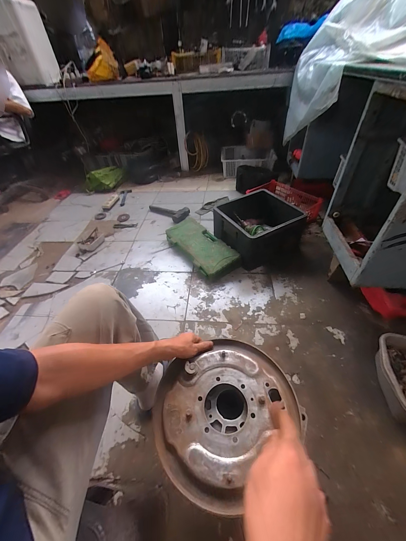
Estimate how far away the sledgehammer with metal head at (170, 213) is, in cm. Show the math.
Edge pixels: (149, 209), (190, 212)
Physical span ≈ 30.3 cm
Apparent span = √((190 − 149)² + (212 − 209)²) = 41 px
Focal length ≈ 220 px
Depth = focal length × physical span / apparent span = 220 × 30.3 / 41 = 162.6 cm
